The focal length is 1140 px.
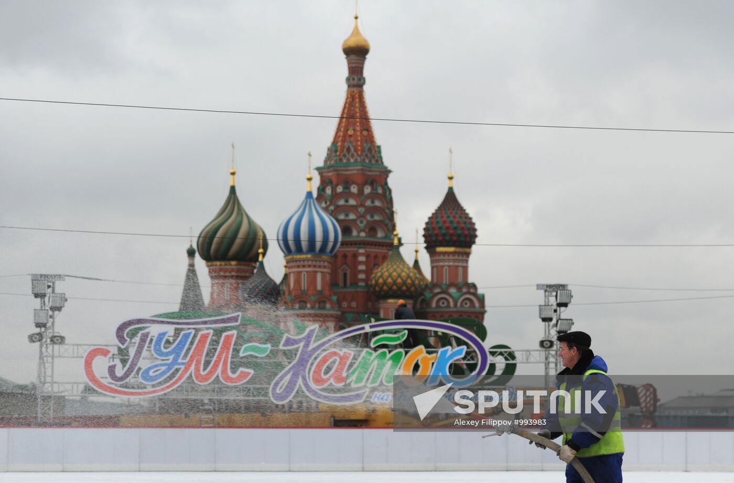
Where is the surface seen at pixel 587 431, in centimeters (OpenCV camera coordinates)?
(140, 120, 721)

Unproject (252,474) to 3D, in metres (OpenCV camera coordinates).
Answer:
(-2.16, 4.40, 21.50)

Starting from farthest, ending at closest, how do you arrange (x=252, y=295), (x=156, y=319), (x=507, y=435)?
(x=252, y=295) > (x=156, y=319) > (x=507, y=435)

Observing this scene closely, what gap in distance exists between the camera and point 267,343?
3878cm

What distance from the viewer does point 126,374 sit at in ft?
102

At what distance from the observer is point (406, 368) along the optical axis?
118 feet

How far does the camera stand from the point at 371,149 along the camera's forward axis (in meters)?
67.2

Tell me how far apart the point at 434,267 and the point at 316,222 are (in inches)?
330

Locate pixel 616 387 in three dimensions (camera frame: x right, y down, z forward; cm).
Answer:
(159, 93, 724)

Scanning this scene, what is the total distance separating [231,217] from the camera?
67875 millimetres

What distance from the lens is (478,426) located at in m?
24.1

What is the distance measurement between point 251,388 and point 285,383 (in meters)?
5.52

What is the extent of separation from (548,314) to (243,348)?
13070 millimetres

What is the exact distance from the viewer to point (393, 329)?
148 ft

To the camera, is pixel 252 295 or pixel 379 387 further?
pixel 252 295

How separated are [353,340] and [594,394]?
42407 millimetres

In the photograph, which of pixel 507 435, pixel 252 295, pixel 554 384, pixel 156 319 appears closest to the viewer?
pixel 507 435

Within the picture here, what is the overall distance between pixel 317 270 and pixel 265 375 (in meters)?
24.1

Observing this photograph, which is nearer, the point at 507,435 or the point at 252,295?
the point at 507,435

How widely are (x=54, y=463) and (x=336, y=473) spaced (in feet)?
18.4

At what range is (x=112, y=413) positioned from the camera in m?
34.0

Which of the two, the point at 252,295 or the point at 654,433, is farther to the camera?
the point at 252,295

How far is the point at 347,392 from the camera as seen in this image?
115 ft
